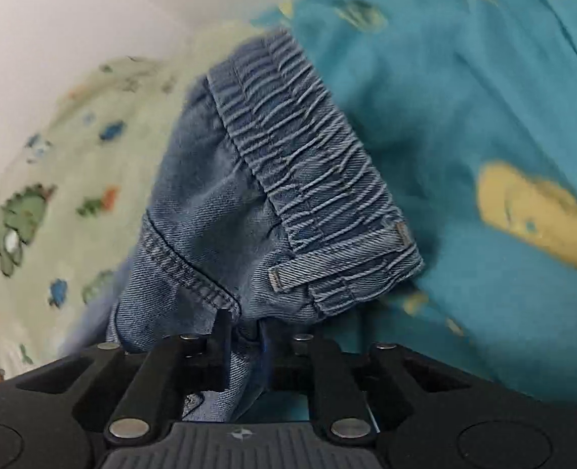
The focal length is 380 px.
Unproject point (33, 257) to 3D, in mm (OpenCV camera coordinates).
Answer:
(-414, 40, 516)

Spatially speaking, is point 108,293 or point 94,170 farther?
point 94,170

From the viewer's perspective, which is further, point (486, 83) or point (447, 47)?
point (447, 47)

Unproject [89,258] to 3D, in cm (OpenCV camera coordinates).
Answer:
(-27.2, 3.5, 47.0)

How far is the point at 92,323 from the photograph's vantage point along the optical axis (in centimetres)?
45.8

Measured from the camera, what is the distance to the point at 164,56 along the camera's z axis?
3.350 feet

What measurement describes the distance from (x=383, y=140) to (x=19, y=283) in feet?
1.99

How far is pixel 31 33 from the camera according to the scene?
0.80m

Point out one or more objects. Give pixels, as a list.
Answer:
- elastic waistband (318,181)
- trousers (222,211)

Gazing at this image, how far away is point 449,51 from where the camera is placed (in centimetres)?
21.4

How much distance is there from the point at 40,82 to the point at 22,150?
23.5 cm

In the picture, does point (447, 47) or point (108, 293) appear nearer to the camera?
point (447, 47)

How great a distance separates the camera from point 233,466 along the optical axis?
0.163ft

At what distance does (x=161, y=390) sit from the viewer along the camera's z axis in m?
0.07

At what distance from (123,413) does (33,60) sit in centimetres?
117.8

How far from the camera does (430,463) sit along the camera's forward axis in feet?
0.16

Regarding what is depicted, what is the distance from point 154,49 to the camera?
99.7 cm

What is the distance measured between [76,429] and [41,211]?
2.030 feet
